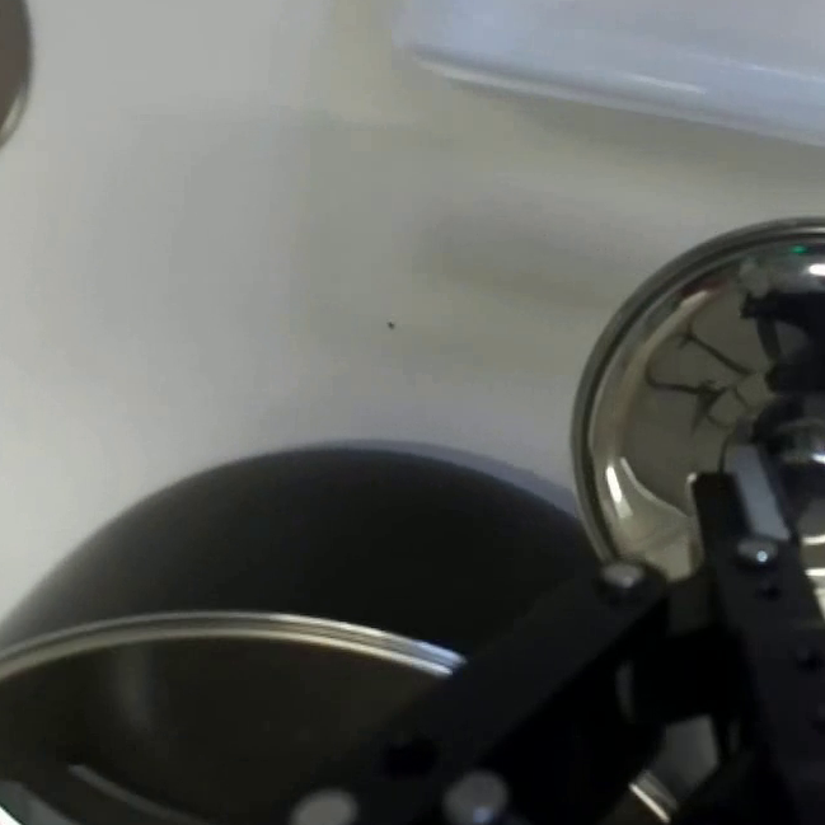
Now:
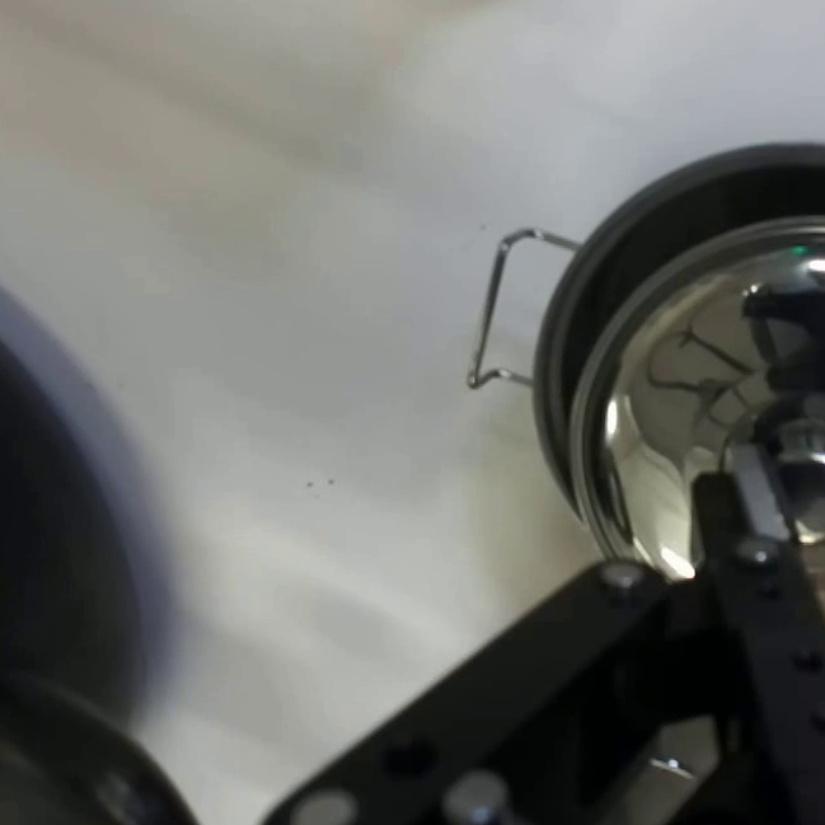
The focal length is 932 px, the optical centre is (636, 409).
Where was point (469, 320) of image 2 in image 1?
out of view
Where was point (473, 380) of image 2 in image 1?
out of view
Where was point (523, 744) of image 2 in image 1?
on the gripper
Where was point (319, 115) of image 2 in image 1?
hidden
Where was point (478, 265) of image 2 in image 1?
out of view
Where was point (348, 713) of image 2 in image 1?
out of view
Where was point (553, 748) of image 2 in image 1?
on the gripper
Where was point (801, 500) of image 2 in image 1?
moved
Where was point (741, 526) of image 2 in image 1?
on the gripper
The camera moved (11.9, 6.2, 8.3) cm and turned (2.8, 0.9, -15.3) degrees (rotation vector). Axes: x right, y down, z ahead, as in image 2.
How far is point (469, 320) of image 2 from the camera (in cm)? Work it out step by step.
In image 1: out of view, so can't triangulate
Depth ≈ 22.2 cm
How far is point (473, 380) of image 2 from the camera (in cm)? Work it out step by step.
In image 1: out of view, so can't triangulate
Depth ≈ 22.7 cm
